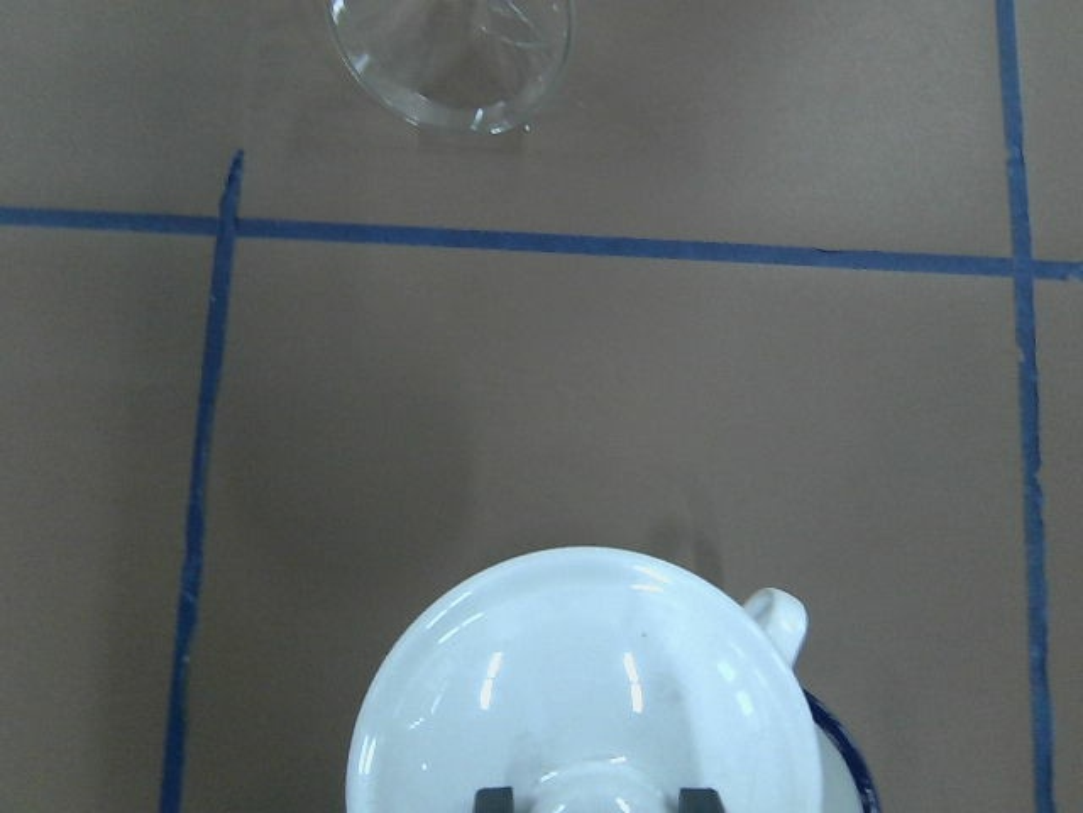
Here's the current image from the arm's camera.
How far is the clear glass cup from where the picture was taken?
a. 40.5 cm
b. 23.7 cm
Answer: a
